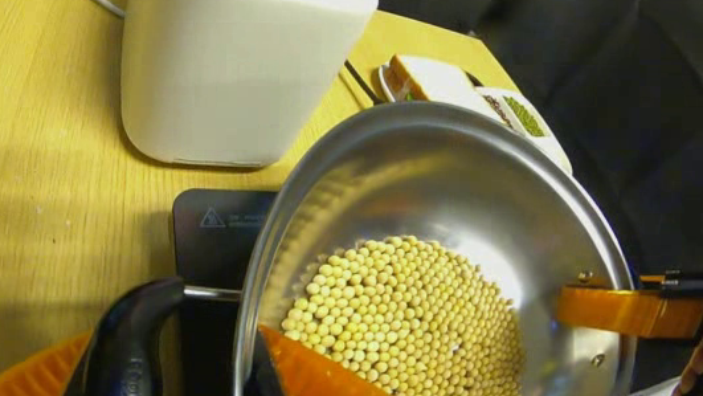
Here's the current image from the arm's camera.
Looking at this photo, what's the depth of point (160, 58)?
It's about 20.0cm away.
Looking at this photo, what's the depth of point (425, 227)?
It's about 26.8cm away.
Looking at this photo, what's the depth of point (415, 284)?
It's about 24.5cm away.
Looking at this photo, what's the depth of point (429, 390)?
It's about 21.2cm away.
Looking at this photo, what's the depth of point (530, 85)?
It's about 96.8cm away.
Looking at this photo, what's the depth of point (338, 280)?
It's about 21.9cm away.
